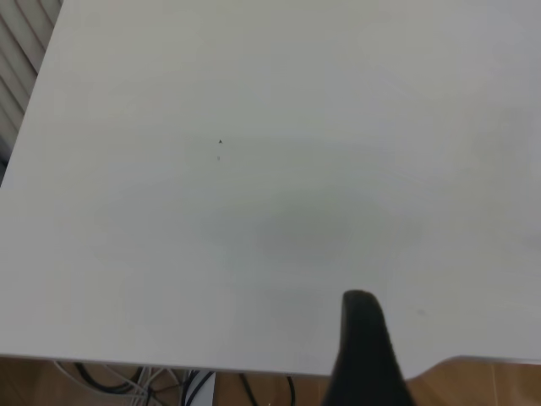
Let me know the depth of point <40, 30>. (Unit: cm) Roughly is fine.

Along the camera's viewing axis, point <40, 30> is 69 centimeters out.

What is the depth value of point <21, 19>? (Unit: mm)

From where the picture was taken, point <21, 19> is about 676 millimeters away.

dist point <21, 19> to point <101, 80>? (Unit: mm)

The distance separating point <21, 19> and point <101, 80> is roughly 176 millimeters.

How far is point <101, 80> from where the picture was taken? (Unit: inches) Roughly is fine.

Point <101, 80> is at a depth of 24 inches.

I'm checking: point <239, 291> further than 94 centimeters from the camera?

no

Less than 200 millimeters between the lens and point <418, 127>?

no

